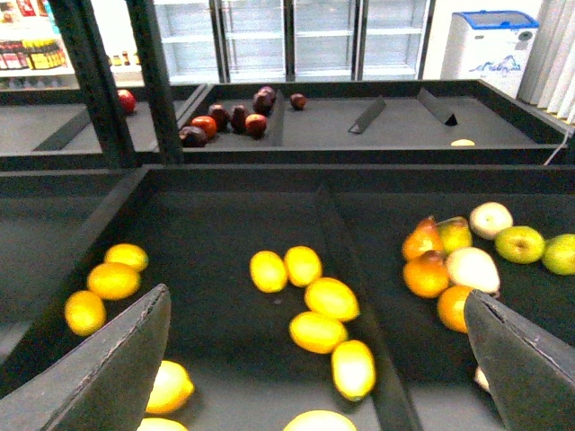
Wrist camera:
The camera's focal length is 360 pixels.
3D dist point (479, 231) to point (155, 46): 32.2 in
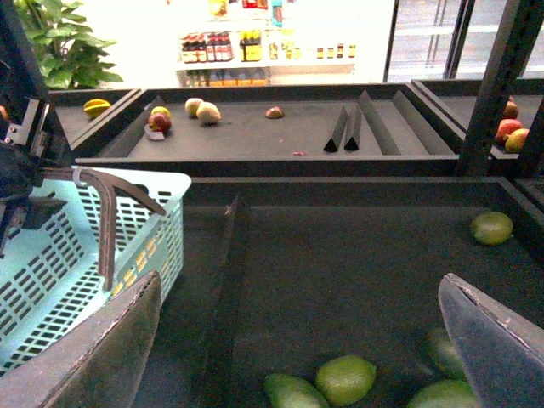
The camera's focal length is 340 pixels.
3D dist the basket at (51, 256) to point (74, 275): 2.3 in
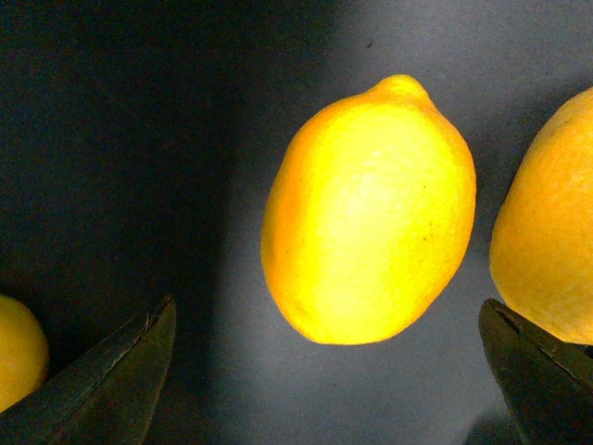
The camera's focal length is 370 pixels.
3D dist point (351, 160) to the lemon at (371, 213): 0.6 in
